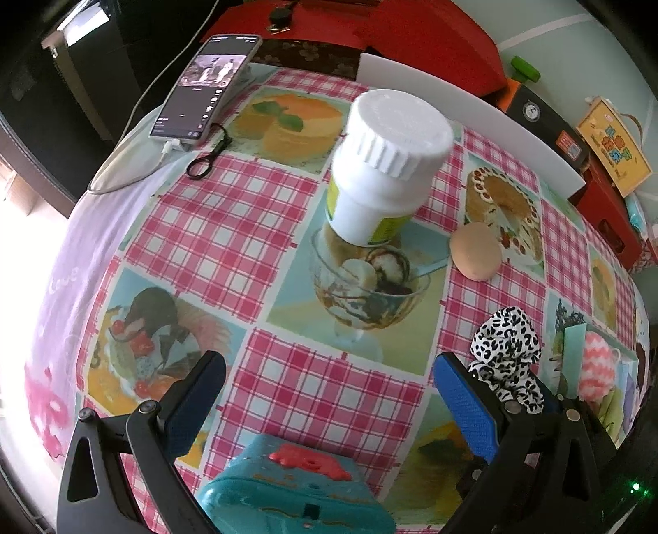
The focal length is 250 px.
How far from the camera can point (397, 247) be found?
0.596ft

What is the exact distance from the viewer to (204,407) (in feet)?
0.269

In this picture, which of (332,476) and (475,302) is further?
(475,302)

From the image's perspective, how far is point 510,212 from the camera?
7.97 inches

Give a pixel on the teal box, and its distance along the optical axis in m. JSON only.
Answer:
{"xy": [288, 489], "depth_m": 0.067}

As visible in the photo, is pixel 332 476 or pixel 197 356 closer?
pixel 332 476

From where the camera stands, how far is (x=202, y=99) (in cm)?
18.0

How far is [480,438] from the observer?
0.201ft

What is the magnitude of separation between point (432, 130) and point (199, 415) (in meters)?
0.151

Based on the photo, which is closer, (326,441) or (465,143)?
(326,441)

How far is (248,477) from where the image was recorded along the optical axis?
2.69 inches

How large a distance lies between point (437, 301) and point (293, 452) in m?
0.137

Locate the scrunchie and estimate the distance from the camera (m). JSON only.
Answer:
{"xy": [508, 357], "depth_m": 0.134}

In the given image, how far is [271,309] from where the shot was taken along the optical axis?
0.159 metres

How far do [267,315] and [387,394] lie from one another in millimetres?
93

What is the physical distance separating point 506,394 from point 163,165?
13.41 inches

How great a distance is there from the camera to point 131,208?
16.4 cm

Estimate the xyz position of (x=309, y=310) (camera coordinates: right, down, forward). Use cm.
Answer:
(-1.2, 1.8, 16.1)

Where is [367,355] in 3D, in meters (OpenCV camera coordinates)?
(0.025, 0.047, 0.155)
